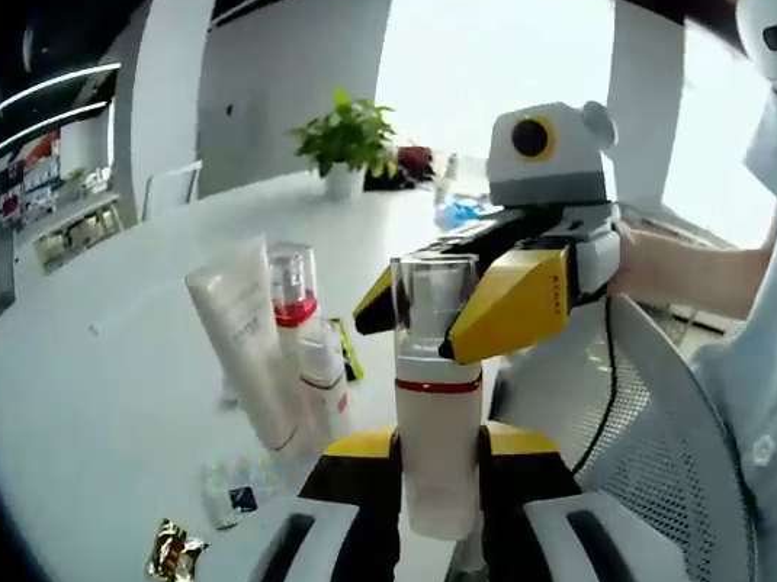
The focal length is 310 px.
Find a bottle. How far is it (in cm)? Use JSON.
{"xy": [437, 391], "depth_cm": 8.9}
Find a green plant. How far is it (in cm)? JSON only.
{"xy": [355, 134], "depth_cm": 86.8}
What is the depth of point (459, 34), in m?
1.667
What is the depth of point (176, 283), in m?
0.419
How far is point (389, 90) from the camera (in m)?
1.945
